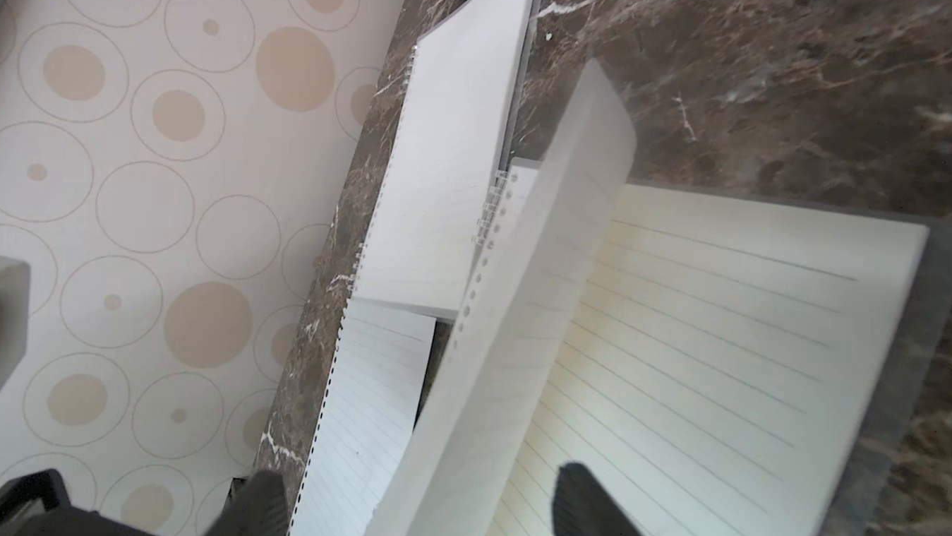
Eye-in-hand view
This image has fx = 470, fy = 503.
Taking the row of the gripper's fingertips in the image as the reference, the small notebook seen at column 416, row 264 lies above it.
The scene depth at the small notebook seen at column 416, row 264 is 35.0 centimeters.
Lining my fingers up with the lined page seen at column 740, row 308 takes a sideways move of 10.2 centimeters right.
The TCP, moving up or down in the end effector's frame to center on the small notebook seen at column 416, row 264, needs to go 9.7 centimeters down.
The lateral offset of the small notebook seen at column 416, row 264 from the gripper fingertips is 0.5 centimeters left.
